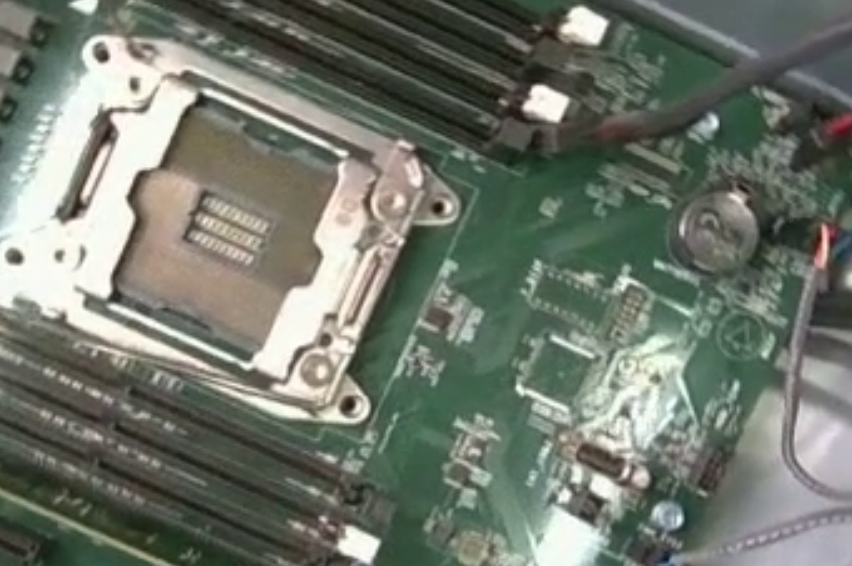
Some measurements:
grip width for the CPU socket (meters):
0.093
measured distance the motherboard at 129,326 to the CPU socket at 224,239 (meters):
0.033
